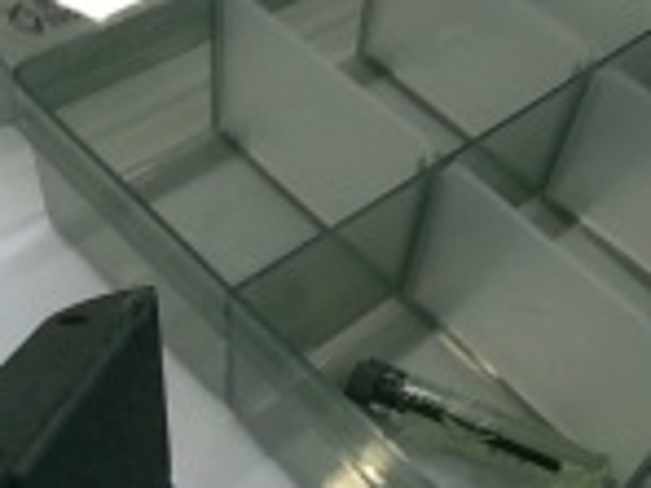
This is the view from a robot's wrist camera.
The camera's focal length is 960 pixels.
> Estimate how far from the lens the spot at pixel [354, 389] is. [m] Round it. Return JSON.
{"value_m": 0.18}
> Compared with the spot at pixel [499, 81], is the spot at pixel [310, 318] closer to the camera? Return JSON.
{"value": true}
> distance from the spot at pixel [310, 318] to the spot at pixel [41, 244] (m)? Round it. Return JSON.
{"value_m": 0.07}
